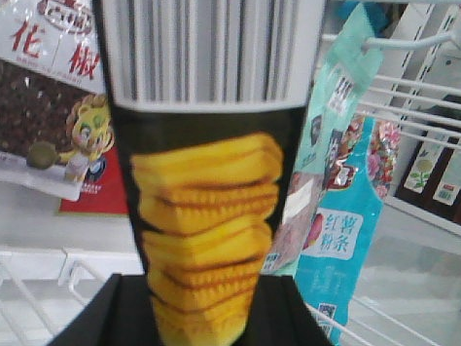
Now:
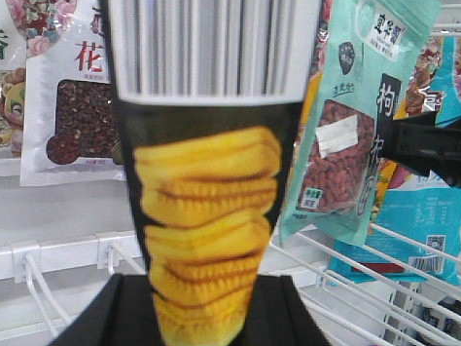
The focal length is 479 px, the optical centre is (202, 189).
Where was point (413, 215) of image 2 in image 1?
[311, 281]
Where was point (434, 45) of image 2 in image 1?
[356, 122]
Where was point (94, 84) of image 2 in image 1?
[26, 70]
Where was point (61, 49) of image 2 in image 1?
out of view
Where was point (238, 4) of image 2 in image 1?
moved
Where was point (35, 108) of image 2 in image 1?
out of view
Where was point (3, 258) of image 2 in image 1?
out of view
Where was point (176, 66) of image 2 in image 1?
moved
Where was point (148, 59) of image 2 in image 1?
moved
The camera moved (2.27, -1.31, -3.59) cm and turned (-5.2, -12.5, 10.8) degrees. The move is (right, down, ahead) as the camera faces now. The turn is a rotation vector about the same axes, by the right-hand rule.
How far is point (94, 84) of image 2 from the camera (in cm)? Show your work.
In image 1: (26, 70)
Lens distortion: small
Without the rotation = (26, 70) rotated by (5.2, 12.5, -10.8) degrees = (112, 56)
Disparity in y = 56 - 84 = -28 px
Pixels from centre = 56 - 189 = -133 px
Depth = (focal length · move down - pixels from centre · move ahead) / disparity = (479 · (-1.31) - (-133) · (-3.59)) / (-28) = (-627.49 - 477.47) / (-28) = -1104.96 / (-28) = 39.5 cm
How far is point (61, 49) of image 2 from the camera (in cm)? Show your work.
In image 1: out of view, so can't triangulate
Depth ≈ 37.8 cm
